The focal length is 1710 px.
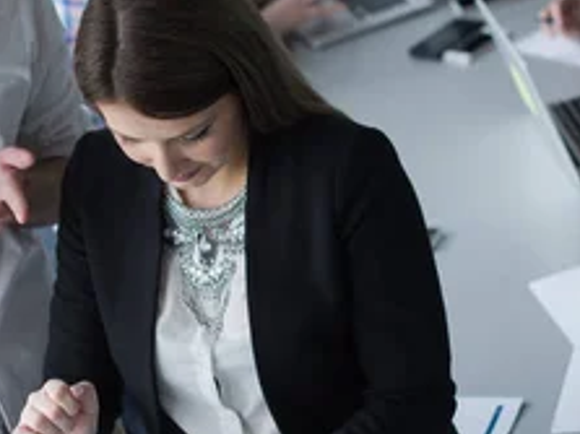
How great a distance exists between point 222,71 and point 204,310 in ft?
0.99

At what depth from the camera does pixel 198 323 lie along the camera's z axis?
2087 mm

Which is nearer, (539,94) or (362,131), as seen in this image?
(362,131)

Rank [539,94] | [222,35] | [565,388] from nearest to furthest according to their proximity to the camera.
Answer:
[222,35]
[565,388]
[539,94]

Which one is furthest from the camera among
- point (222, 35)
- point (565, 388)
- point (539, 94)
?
point (539, 94)

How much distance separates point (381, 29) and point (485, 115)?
1.62 feet

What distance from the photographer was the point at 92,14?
199 centimetres

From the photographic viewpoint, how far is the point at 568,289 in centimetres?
258

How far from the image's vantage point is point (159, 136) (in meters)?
2.00

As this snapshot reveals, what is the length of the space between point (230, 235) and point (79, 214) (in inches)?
7.8

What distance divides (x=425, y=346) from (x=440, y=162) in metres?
1.07

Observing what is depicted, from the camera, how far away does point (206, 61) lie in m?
1.98

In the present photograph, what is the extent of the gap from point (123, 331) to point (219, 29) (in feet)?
1.31

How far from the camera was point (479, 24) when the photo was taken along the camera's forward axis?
3468mm

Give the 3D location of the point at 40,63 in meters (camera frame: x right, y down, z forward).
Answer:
(-0.33, -0.20, 2.23)

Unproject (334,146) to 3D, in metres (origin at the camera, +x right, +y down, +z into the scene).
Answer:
(0.05, -0.08, 2.01)

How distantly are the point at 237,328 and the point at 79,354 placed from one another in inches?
8.5

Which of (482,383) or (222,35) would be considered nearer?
(222,35)

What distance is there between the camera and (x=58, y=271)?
216cm

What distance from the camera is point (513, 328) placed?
2521 mm

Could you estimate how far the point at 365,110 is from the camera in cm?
327

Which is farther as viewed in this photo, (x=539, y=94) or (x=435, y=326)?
(x=539, y=94)

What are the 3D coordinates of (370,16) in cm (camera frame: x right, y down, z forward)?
(17, -42, 358)
